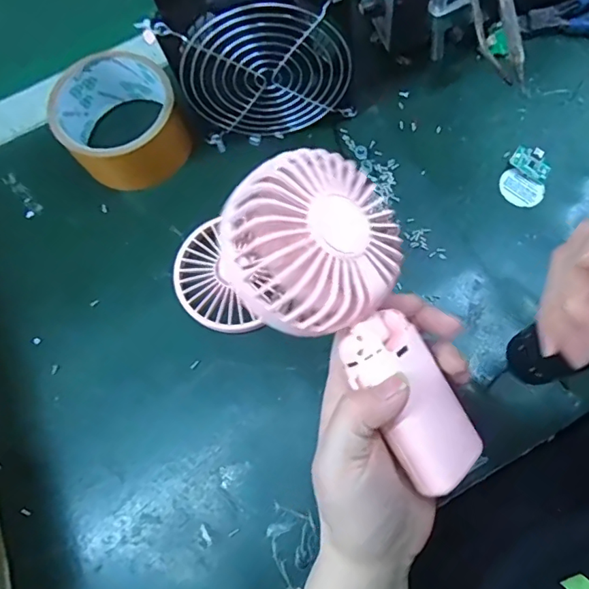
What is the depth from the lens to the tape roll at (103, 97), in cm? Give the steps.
Edge pixels: (47, 122), (184, 122)
True size across the line of sight ≈ 10.4 cm
Size in pixels = 184 - 47 = 137 px
Focal length ≈ 510 px
Distance from the camera = focal length × true size / size in pixels = 510 × 10.4 / 137 = 38.7 cm
